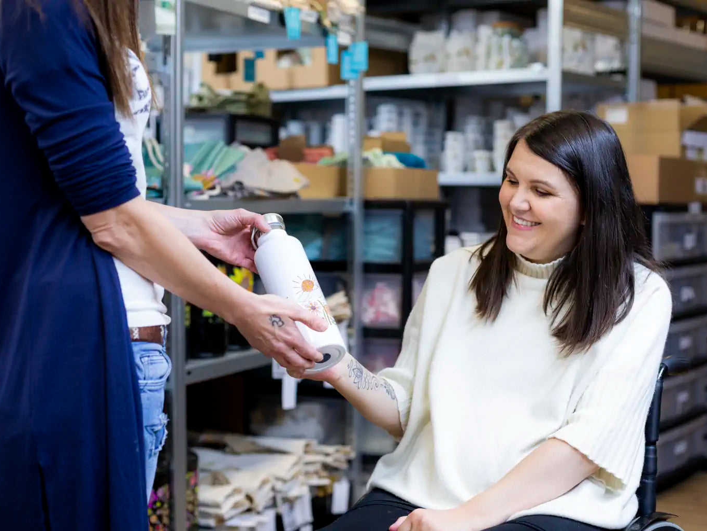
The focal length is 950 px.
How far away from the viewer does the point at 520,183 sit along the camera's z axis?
5.88 ft

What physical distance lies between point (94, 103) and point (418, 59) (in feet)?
10.8

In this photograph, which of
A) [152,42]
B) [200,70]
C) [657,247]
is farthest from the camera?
[200,70]

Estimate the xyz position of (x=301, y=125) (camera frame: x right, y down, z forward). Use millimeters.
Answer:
(-234, -625, 4259)

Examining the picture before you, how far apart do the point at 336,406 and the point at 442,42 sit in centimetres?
175

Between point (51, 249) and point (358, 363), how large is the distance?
0.71 meters

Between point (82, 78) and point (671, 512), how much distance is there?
334 centimetres

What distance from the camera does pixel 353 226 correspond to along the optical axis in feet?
11.4

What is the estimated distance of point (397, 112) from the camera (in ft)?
14.3

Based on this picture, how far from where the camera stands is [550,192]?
177 centimetres

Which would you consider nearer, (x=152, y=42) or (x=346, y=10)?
(x=152, y=42)

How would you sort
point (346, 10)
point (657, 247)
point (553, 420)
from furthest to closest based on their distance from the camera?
point (657, 247) > point (346, 10) > point (553, 420)

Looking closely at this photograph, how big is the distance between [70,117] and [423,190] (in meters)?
2.59

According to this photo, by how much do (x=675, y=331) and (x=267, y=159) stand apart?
205cm

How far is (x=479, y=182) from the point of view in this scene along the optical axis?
4.11 metres

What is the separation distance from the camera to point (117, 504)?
118cm

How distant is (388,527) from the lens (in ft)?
5.39

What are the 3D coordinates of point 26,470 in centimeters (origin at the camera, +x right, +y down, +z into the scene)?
(-40, 25, 116)

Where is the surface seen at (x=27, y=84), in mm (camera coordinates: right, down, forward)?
(-376, -209, 1103)

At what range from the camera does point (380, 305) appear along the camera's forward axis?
3542 millimetres

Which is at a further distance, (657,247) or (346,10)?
(657,247)

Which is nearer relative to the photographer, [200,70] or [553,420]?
[553,420]

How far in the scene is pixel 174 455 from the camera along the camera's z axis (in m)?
2.48
